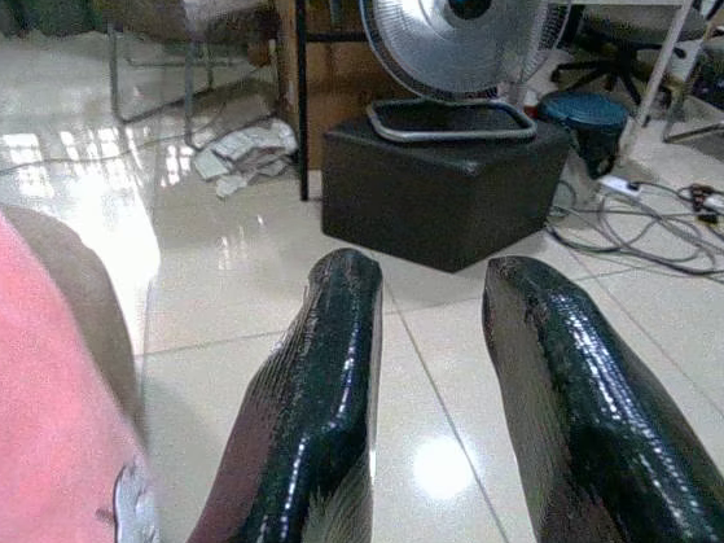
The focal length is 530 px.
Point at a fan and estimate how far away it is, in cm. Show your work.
Position in the image: (465, 4)
Opposite edges: (367, 33), (561, 33)
Apparent size = 561 - 367 = 194 px
Real size: about 41.3 cm
Distance from the camera = focal length * real size / apparent size = 530 * 41.3 / 194 = 112.8 cm
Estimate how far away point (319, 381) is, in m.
0.061
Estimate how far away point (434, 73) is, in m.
1.124
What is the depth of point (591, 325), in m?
0.069
